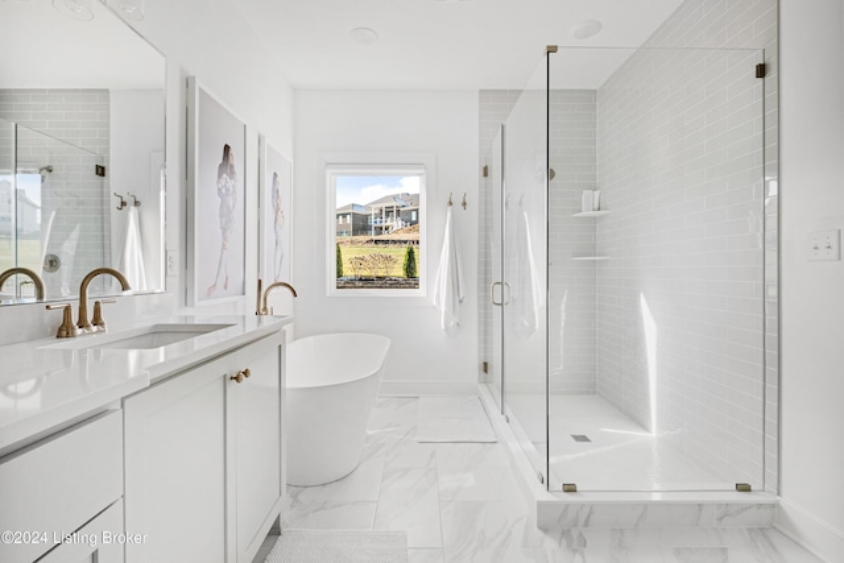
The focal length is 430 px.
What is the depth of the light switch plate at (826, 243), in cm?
156.9
